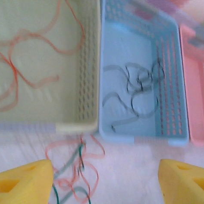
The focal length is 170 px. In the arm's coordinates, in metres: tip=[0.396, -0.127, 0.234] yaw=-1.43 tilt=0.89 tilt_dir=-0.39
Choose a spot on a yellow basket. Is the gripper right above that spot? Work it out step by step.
Yellow basket: at (89, 64)
Going straight down, the gripper lands at: (33, 158)
Error right in the image ≈ 0.065 m
Error up in the image ≈ 0.154 m
Image right, in the arm's axes = (cos(yaw), sin(yaw)) = (cos(-1.43), sin(-1.43)) = (0.140, -0.990)
Image up, in the arm's axes = (-sin(yaw), cos(yaw)) = (0.990, 0.140)
Move = error right × image right + error up × image up = 0.065 × (0.140, -0.990) + 0.154 × (0.990, 0.140) = (0.162, -0.043) m
Target = tip + move = (0.396, -0.127) + (0.162, -0.043) = (0.558, -0.170) m
Length of the move = √(0.162² + (-0.043)²) = 0.168 m
Lined up (within 0.02 m)? 0.168 ≥ 0.02, so no
